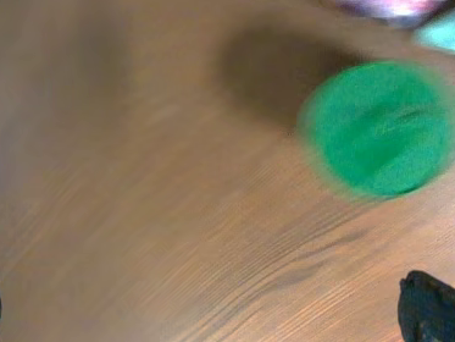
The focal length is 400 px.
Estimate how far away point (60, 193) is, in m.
0.346
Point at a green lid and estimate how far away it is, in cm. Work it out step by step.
Position in the image: (378, 119)
Edge pixels: (349, 70), (422, 184)
Size in pixels = √((422 − 349)² + (184 − 70)²) = 135 px
True size ≈ 6.3 cm
Depth = focal length × true size / size in pixels = 400 × 6.3 / 135 = 18.7 cm
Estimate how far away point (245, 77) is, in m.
0.276
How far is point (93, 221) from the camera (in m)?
0.341
